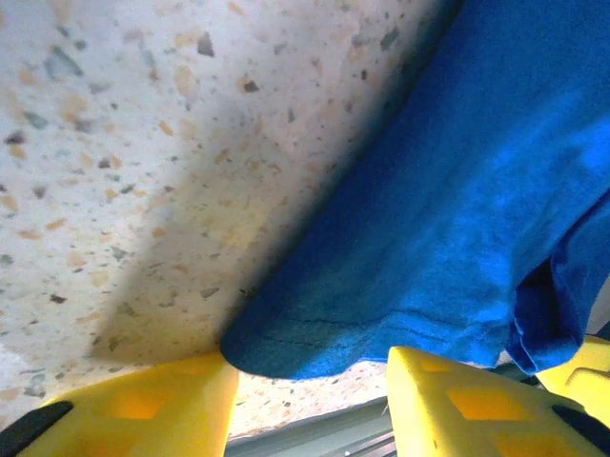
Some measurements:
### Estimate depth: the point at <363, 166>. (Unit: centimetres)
7.3 centimetres

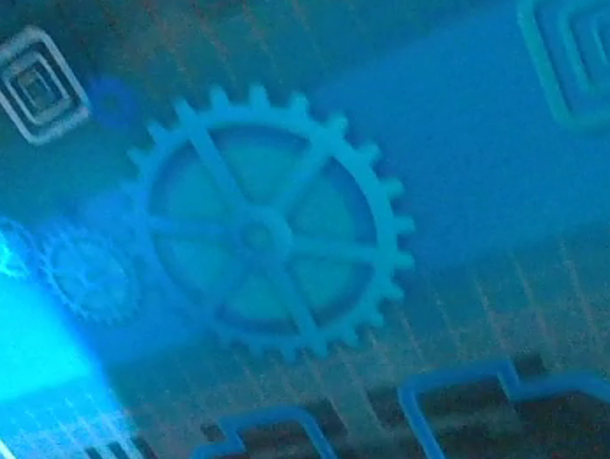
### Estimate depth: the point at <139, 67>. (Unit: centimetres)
60.4 centimetres

